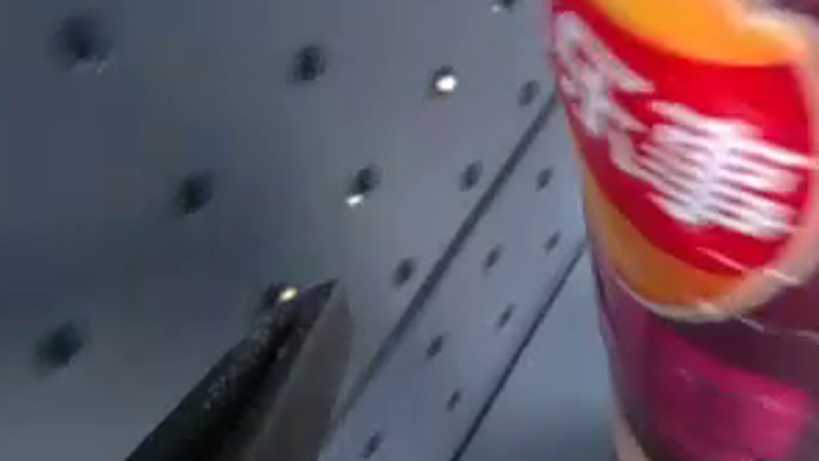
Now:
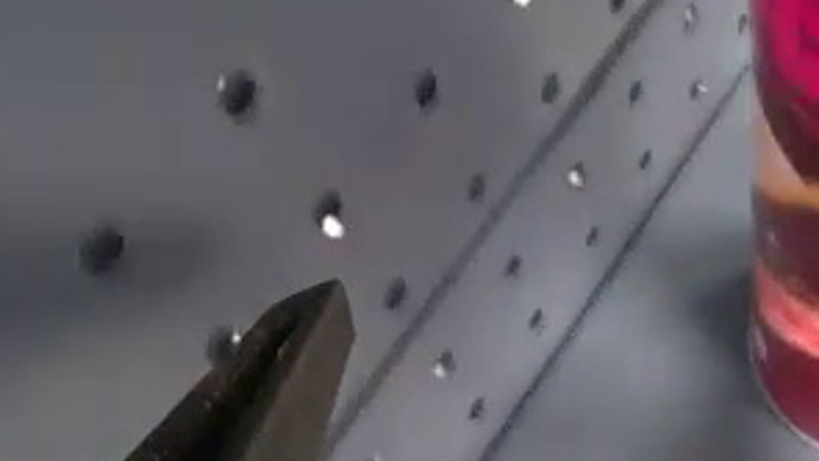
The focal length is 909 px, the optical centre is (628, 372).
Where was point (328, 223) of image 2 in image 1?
hidden
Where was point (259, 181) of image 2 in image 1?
[88, 422]
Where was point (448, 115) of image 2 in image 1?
hidden
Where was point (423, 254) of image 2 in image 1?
hidden
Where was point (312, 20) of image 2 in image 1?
[145, 254]
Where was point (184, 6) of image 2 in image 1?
out of view
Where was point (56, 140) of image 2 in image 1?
out of view
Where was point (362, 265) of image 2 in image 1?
out of view
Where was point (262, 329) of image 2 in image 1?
on the gripper
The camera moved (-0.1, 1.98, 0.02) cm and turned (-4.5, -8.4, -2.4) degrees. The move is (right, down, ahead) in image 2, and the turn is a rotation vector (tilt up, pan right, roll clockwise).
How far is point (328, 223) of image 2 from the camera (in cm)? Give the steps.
Same point in image 1: hidden, so can't triangulate
Estimated depth ≈ 13.3 cm
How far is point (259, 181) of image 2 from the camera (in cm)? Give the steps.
Same point in image 1: (88, 422)
Lens distortion: small
Without the rotation = (88, 422) rotated by (4.5, 8.4, 2.4) degrees = (255, 331)
Disparity in y = 331 − 181 = 150 px
Pixels from centre = 331 − 372 = -41 px
Depth = (focal length × move down − pixels from centre × move ahead) ÷ disparity = (909 × 1.98 − (-41) × 0.02) ÷ 150 = (1799.82 − (-0.82)) ÷ 150 = 1800.64 ÷ 150 = 12.0 cm
